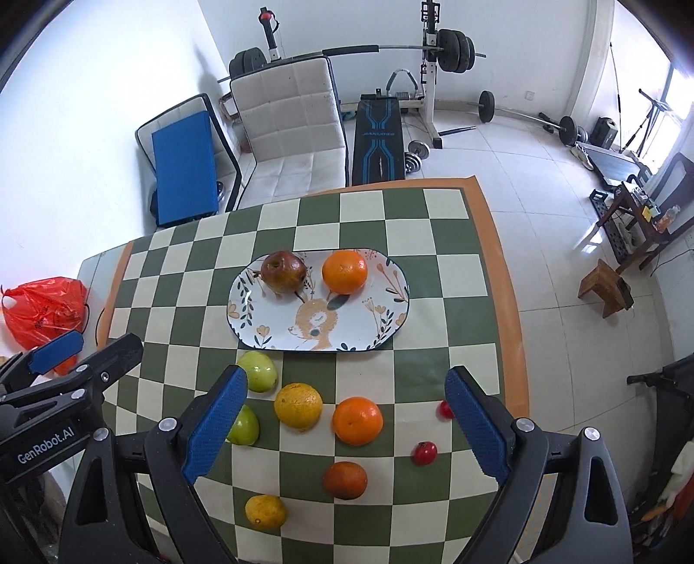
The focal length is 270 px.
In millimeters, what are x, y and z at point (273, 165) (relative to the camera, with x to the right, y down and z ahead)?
(-297, -546, 1007)

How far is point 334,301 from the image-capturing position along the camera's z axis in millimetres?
394

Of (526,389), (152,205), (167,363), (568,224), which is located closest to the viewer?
(526,389)

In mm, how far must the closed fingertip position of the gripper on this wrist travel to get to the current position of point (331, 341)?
237

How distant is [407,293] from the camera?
36.0 cm

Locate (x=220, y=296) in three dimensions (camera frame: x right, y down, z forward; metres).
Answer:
(-0.217, 0.003, 0.435)

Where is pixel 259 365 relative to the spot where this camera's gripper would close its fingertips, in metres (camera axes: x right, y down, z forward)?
(-0.112, 0.056, 0.200)

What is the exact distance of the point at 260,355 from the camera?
1.127 ft

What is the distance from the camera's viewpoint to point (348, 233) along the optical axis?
17.63 inches

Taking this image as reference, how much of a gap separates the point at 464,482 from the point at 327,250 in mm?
400

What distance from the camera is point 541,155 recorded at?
1.447 meters

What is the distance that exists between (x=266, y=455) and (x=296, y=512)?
0.326 ft

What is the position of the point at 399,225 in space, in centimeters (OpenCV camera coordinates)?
(9.5, -12.0, 44.0)

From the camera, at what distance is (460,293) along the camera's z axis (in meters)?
0.379

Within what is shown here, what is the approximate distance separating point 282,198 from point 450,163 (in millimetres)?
1165

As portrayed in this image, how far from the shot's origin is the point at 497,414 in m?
0.072

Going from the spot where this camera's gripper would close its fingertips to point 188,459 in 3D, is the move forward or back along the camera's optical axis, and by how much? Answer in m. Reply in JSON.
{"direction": "back", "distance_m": 0.071}

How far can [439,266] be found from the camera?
40.1cm

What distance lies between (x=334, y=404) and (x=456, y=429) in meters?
0.173

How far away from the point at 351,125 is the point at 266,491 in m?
2.148

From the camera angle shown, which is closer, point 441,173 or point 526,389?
point 526,389

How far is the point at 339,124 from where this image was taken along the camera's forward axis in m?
0.887

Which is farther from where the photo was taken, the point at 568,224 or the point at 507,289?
the point at 568,224

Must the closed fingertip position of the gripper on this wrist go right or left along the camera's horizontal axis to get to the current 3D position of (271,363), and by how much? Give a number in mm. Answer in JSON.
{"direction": "left", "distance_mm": 99}

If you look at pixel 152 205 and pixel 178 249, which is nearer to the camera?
pixel 178 249

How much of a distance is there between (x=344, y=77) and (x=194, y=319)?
2038 mm

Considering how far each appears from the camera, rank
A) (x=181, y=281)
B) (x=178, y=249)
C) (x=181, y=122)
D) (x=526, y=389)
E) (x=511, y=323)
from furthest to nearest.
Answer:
(x=181, y=122)
(x=178, y=249)
(x=181, y=281)
(x=511, y=323)
(x=526, y=389)
